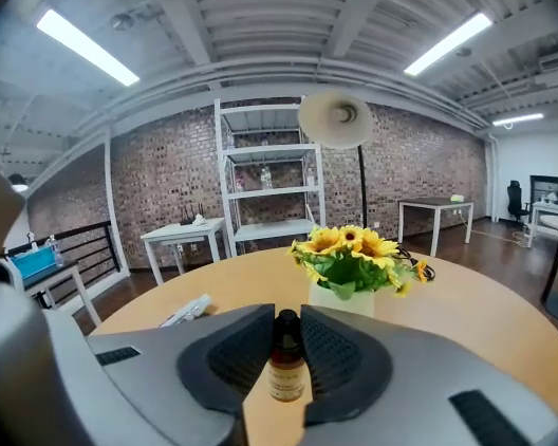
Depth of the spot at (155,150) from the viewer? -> About 1.98 metres.
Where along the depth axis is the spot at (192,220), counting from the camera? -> About 1.78 metres.
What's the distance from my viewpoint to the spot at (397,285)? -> About 0.19 metres.
